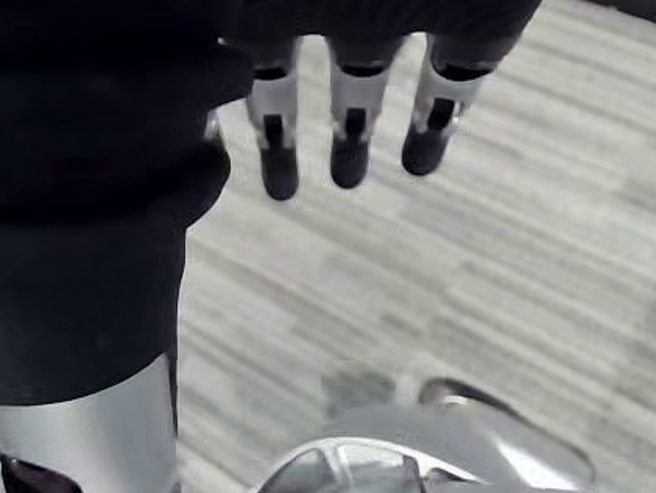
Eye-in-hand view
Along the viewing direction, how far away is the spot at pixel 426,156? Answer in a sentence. The depth is 16.3 cm.
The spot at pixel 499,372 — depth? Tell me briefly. 54.9 cm from the camera.
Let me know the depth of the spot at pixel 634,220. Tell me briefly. About 56.6 cm.
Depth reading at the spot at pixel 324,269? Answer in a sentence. It's 62.3 cm away.
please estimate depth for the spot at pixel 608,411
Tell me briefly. About 51.9 cm from the camera.
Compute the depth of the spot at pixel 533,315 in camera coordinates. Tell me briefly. 55.9 cm.
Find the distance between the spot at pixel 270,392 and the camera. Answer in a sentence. It's roughly 59.7 cm from the lens.
